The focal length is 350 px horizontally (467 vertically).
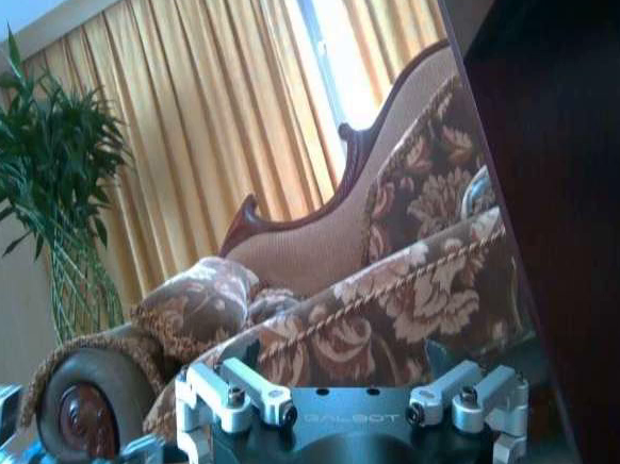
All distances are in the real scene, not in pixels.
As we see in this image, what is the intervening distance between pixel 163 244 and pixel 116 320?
70.6 centimetres

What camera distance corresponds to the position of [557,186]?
0.422 metres

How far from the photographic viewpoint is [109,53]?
269.3cm

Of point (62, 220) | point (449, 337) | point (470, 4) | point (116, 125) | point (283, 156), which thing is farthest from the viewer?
point (283, 156)

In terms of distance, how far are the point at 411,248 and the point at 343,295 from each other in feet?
0.622

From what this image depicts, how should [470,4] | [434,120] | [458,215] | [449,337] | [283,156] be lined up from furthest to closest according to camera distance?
[283,156] → [434,120] → [458,215] → [449,337] → [470,4]

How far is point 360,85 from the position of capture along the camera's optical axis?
7.783ft

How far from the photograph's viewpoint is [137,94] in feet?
8.642

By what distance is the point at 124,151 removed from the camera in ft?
7.994

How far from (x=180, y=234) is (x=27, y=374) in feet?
3.683

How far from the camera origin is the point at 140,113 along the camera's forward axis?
2.627 m

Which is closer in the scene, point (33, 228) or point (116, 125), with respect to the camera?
point (33, 228)

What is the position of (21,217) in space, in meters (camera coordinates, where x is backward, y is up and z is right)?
(-1.894, 0.058, -1.539)

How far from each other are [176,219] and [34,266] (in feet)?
3.161

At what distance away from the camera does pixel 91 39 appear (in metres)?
2.730

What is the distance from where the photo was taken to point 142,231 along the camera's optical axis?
2.641 metres

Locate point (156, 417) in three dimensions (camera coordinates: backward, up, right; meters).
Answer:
(-0.854, -0.341, -0.376)

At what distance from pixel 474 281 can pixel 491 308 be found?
52 millimetres

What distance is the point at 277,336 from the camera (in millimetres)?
823

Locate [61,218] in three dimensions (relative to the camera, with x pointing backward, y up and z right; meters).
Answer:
(-1.892, 0.054, -1.332)

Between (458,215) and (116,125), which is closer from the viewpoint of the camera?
(458,215)

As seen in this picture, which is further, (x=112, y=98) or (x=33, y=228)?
(x=112, y=98)

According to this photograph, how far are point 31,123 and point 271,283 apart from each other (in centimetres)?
137.2
